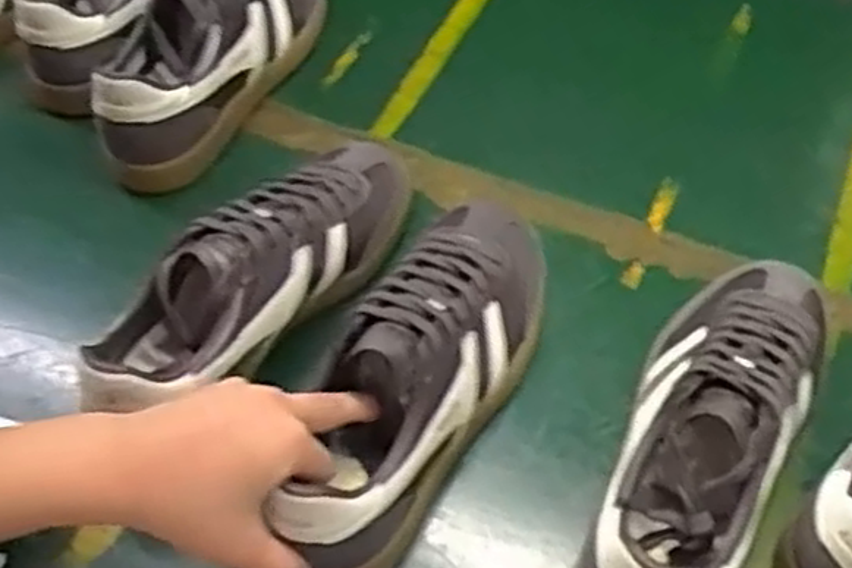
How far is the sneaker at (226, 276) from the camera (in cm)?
63.2
